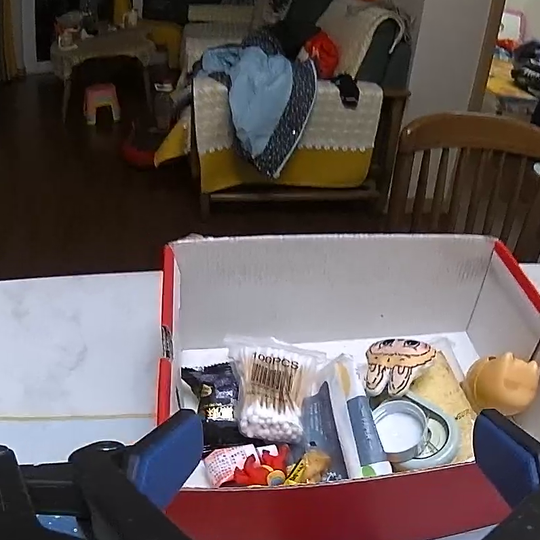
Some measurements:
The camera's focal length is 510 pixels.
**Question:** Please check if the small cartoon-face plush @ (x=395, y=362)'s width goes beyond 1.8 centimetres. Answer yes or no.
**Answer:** Yes.

